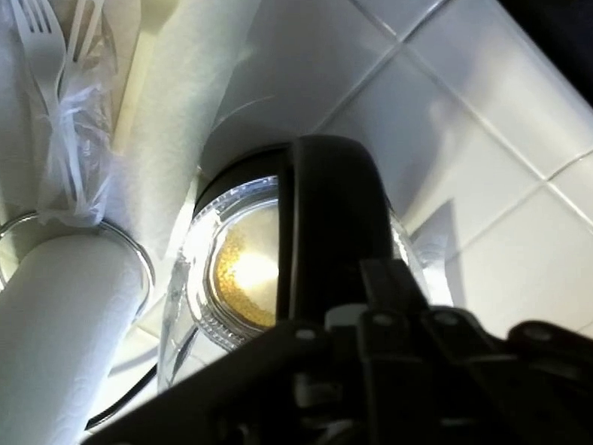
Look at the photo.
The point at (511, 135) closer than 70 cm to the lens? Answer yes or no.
Yes
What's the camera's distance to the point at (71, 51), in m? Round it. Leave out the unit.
0.33
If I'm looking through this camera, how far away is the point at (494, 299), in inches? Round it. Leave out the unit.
18
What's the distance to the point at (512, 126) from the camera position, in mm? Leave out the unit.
376
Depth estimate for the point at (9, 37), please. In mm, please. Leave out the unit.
323
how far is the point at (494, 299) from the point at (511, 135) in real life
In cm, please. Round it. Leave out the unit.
15
